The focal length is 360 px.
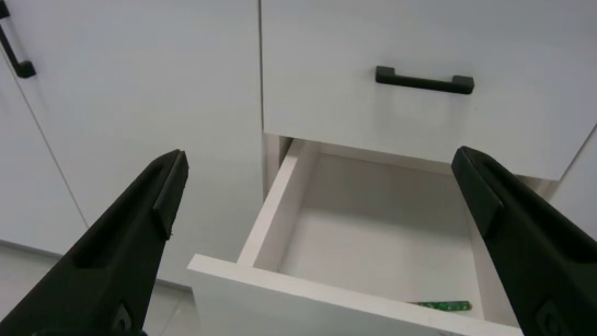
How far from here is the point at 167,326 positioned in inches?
30.77

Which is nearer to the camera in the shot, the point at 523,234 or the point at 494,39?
the point at 523,234

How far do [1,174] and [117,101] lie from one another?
0.358 metres

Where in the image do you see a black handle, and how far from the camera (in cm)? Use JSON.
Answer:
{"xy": [424, 81], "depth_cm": 38.1}

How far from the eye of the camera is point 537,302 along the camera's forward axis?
0.287ft

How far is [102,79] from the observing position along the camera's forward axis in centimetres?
49.5

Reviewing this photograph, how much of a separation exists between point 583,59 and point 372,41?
204 mm

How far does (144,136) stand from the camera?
534 mm

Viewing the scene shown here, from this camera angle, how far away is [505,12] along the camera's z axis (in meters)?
0.349

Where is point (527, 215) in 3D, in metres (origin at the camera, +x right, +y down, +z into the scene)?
(0.062, 0.013, 0.098)

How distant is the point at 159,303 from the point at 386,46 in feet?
2.417

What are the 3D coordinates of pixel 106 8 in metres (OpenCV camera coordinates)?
(-0.229, -0.190, 0.435)

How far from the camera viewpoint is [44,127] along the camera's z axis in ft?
1.881

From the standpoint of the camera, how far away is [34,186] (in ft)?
2.185

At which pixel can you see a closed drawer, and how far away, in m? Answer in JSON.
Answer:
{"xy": [386, 46], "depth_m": 0.390}

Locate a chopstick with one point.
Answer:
(440,305)

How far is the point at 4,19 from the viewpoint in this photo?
0.478m

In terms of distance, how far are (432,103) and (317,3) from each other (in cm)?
16.7

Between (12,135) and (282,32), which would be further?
(12,135)

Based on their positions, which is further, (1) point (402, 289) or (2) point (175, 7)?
(1) point (402, 289)
